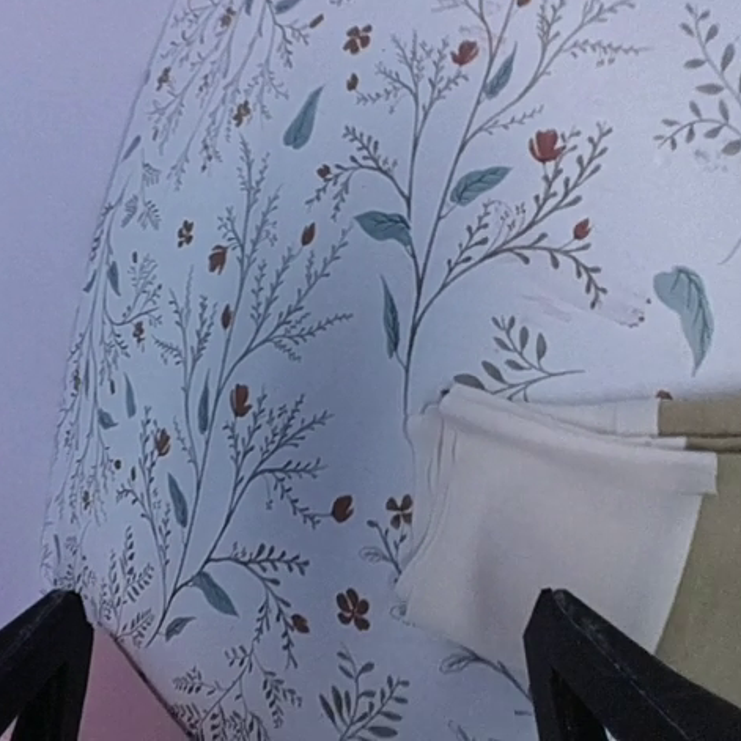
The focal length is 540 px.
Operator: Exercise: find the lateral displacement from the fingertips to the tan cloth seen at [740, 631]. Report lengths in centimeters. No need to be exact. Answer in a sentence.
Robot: The lateral move that lines the hand up with the tan cloth seen at [740, 631] is 11cm right.
